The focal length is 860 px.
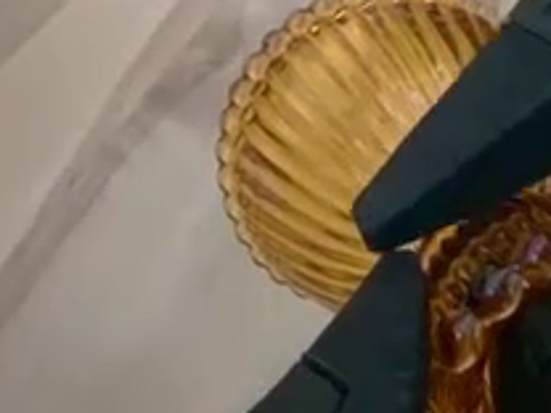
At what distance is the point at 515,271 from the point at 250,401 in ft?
0.76

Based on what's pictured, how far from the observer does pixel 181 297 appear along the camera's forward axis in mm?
317

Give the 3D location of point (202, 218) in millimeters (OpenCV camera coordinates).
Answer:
(-26, 4, 329)

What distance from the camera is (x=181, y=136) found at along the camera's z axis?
1.104 feet

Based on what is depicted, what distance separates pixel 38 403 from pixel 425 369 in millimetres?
235

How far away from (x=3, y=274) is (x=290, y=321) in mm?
102

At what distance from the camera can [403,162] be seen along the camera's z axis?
0.11 meters

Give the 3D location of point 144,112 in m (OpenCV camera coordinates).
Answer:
(-0.049, -0.036, 0.334)

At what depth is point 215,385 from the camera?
1.022 feet

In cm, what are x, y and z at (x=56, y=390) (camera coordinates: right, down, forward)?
(-6.9, 5.9, 29.2)

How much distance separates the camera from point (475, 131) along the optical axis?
10.3 cm

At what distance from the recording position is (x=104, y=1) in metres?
0.34

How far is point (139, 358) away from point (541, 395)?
0.791ft

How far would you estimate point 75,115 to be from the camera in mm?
323

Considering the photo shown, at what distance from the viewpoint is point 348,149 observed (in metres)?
0.12

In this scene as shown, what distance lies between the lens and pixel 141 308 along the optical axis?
0.31m

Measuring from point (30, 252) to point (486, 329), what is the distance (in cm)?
23.5
